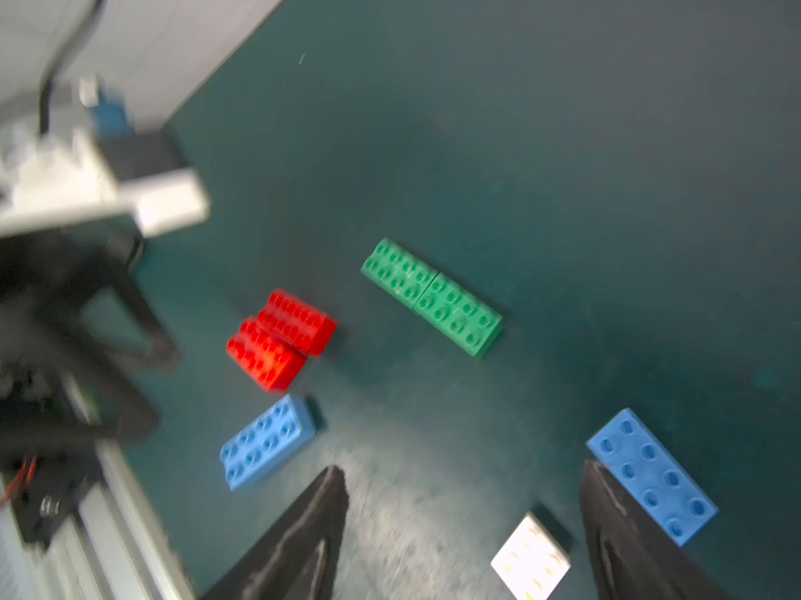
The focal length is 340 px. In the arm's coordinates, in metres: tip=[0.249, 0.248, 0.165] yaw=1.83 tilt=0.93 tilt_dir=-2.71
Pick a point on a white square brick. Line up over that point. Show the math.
White square brick: at (530, 555)
Going straight down, the gripper lands at: (501, 477)
Offset right in the image ~ 0.016 m
Offset up in the image ~ -0.037 m
Image right, in the arm's axes = (cos(yaw), sin(yaw)) = (cos(1.83), sin(1.83)) = (-0.256, 0.967)
Image up, in the arm's axes = (-sin(yaw), cos(yaw)) = (-0.967, -0.256)
Move = offset right * image right + offset up * image up = 0.016 * (-0.256, 0.967) + (-0.037) * (-0.967, -0.256) = (0.032, 0.025) m
Goal = tip + move = (0.249, 0.248) + (0.032, 0.025) = (0.281, 0.273) m
Distance to move = sqrt(0.032**2 + 0.025**2) = 0.041 m
Lined up already (within 0.02 m)? 0.041 >= 0.02, so no
